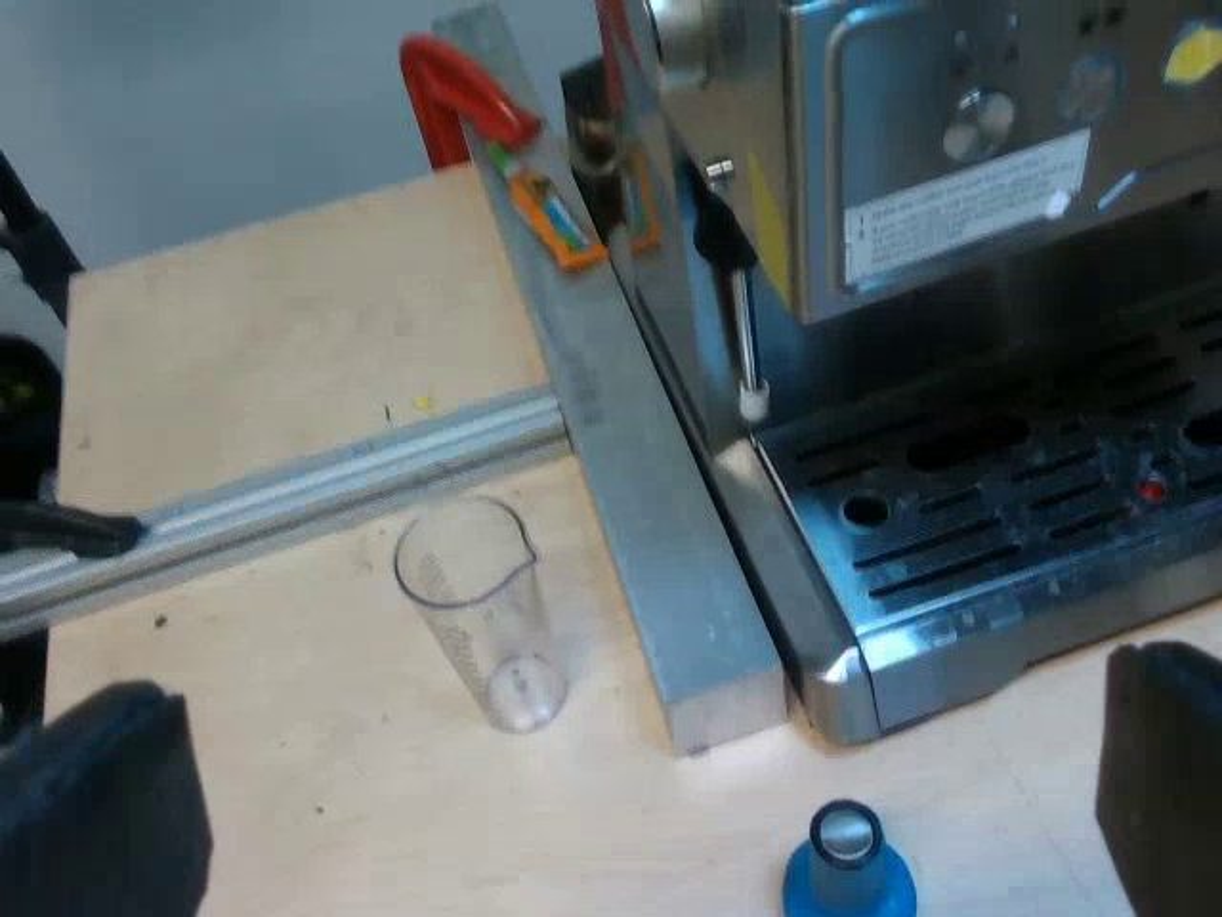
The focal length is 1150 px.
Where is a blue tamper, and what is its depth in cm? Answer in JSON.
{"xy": [846, 870], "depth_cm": 39.4}
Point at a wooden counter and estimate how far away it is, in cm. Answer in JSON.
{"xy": [287, 325], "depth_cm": 71.6}
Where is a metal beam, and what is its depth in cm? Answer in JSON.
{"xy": [640, 516], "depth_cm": 52.0}
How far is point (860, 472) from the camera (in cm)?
50.9
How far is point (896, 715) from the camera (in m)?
0.473
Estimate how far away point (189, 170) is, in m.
1.308
